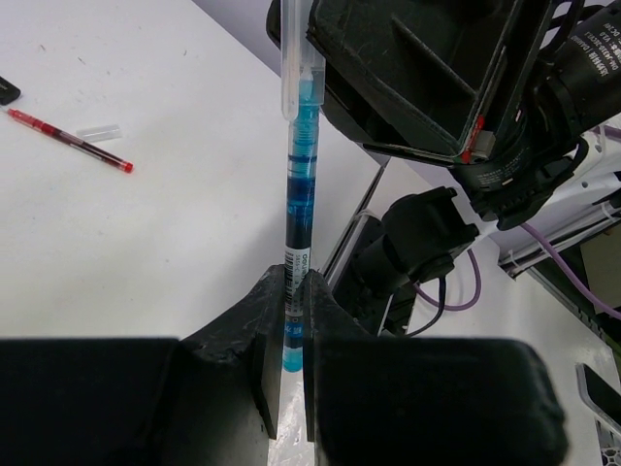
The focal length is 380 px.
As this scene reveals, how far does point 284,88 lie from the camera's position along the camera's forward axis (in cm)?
11.6

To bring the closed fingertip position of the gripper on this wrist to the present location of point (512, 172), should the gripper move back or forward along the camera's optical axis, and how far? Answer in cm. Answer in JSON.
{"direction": "forward", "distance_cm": 9.7}

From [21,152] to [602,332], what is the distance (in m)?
1.04

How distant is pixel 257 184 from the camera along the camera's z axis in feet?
1.57

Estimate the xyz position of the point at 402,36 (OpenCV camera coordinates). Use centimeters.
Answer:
(3.0, -6.6, 12.4)

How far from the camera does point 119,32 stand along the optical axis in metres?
0.49

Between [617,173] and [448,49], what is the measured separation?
0.37 m

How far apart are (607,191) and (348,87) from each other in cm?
40.6

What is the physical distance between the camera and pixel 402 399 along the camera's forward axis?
31 millimetres

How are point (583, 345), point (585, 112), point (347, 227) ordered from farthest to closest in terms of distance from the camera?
point (583, 345), point (347, 227), point (585, 112)

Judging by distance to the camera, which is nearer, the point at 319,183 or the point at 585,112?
the point at 585,112

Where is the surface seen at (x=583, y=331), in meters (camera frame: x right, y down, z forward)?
(0.545, 0.189, 0.751)

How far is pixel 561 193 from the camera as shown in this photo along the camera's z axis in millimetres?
383

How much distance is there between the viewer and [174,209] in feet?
1.30

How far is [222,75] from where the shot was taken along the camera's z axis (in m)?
0.56

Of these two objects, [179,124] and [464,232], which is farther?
[179,124]

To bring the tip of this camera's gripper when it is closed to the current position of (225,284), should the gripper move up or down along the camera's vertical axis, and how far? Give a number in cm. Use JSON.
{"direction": "down", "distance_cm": 3.2}

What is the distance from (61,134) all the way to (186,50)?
25.4 centimetres

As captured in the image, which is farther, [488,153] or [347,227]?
[347,227]

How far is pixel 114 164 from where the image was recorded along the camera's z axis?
0.38m

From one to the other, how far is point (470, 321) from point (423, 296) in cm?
9.8

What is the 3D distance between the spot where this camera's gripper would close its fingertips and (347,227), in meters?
0.39

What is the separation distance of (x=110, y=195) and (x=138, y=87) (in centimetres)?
16.9

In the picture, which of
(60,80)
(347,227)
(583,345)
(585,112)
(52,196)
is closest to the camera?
(585,112)

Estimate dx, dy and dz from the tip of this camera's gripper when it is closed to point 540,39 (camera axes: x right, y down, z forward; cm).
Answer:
(10.3, -10.0, 1.0)

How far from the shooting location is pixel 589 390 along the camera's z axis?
62.7cm

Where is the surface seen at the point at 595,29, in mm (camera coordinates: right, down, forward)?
(151, -110, 201)
